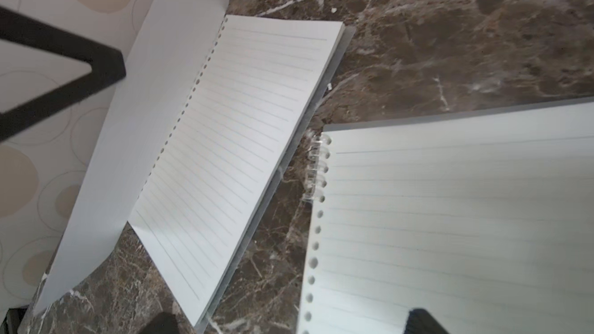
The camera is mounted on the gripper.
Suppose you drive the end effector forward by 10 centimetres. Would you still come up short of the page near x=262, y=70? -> Yes.
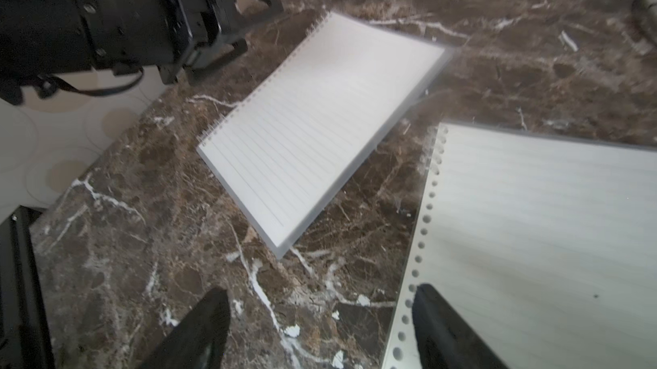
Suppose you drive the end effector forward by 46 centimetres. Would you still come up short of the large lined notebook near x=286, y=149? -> No.
